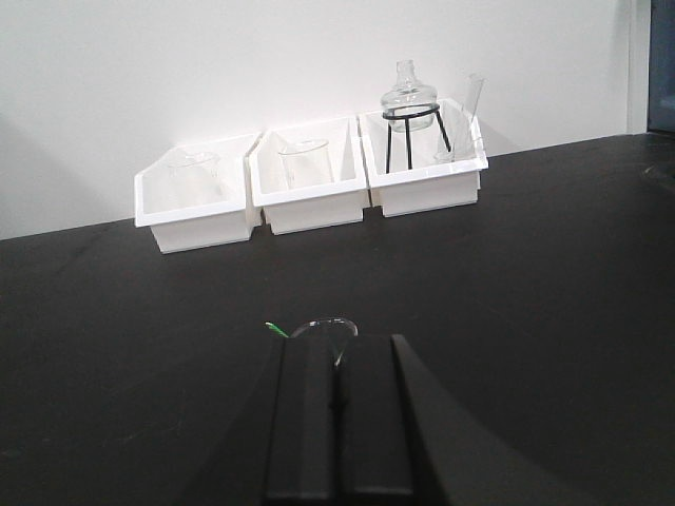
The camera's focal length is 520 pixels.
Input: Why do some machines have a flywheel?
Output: A flywheel stores energy as it spins, which helps keep the machine's speed steady.
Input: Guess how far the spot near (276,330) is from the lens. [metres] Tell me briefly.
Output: Looks like 0.490m.
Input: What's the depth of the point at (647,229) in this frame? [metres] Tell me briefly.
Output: Close to 0.548m.
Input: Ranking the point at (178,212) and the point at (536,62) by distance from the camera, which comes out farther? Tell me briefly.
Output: the point at (536,62)
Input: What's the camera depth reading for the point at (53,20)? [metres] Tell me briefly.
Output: It's roughly 0.821m from the lens.
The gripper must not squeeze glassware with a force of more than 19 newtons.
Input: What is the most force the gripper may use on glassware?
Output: 19 newtons
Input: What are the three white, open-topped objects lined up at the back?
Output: White bins
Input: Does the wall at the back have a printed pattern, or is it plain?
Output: The wall is plain, with no printed pattern on it.
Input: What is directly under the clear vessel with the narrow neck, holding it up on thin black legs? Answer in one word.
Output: Stand
